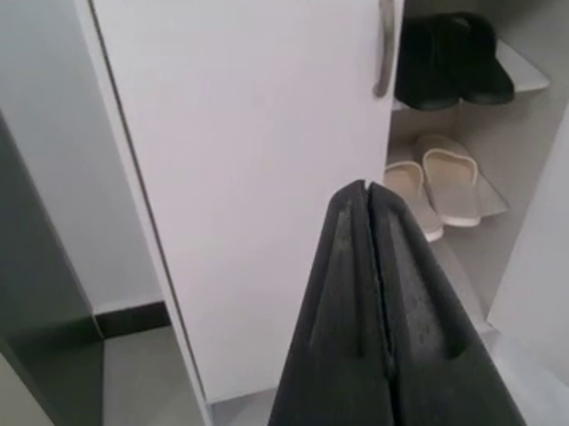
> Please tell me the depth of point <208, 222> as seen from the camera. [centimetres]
55.9 centimetres
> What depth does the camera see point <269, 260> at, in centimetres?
62.4 centimetres
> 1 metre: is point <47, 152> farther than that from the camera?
no
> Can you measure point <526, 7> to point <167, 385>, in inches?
34.0 inches
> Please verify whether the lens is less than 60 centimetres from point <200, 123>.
yes
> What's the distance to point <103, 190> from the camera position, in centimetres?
86.2 centimetres
